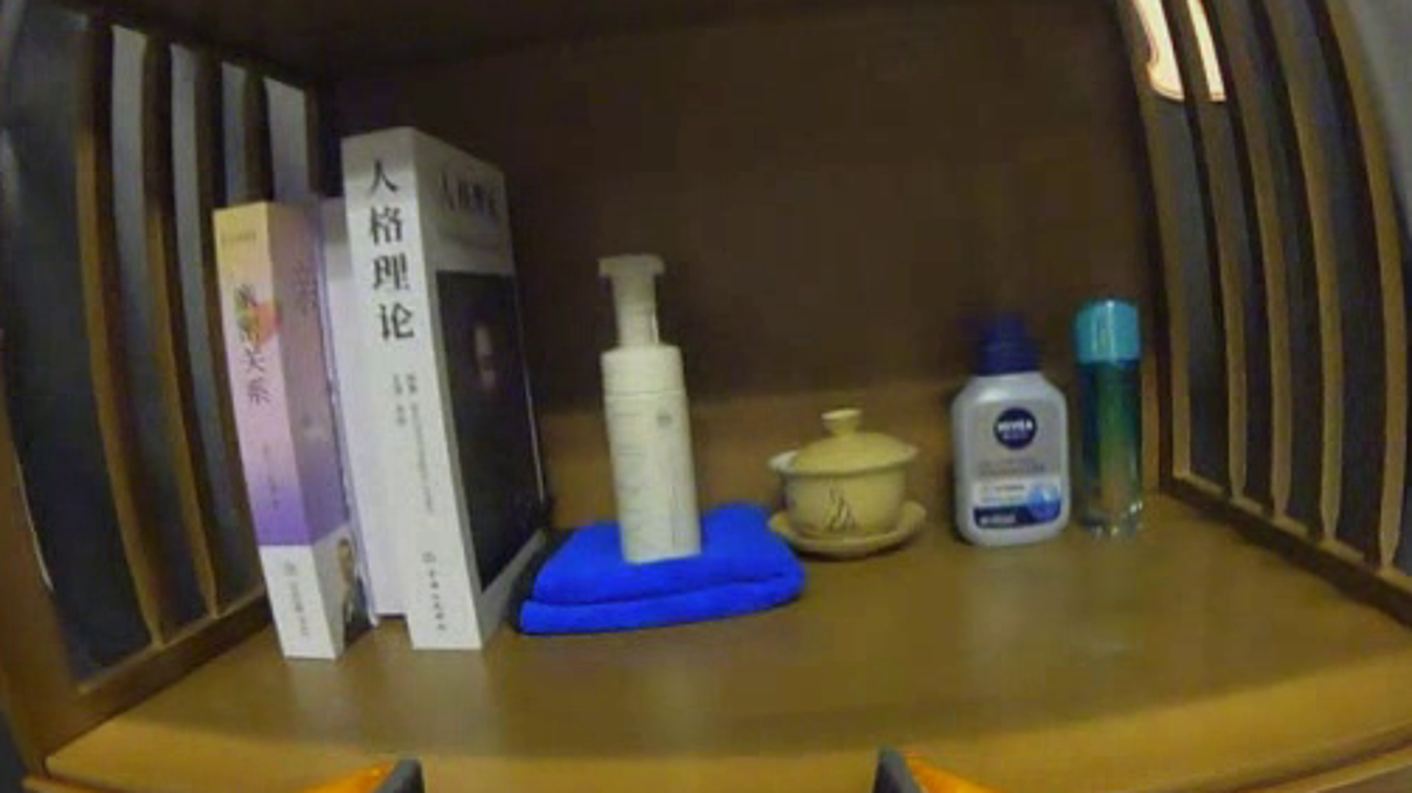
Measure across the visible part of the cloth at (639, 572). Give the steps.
True size ≈ 12.5 cm
Edges: (530, 588), (792, 551)
Apparent size = sqrt((792 - 530)^2 + (588 - 551)^2) = 265 px
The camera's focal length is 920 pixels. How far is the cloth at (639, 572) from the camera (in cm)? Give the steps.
Distance from the camera = focal length * true size / apparent size = 920 * 12.5 / 265 = 43.4 cm
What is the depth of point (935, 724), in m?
0.290
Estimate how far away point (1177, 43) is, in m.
0.407
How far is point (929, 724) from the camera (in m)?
0.290
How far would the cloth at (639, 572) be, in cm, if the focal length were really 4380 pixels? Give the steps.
Distance from the camera = focal length * true size / apparent size = 4380 * 12.5 / 265 = 206.6 cm
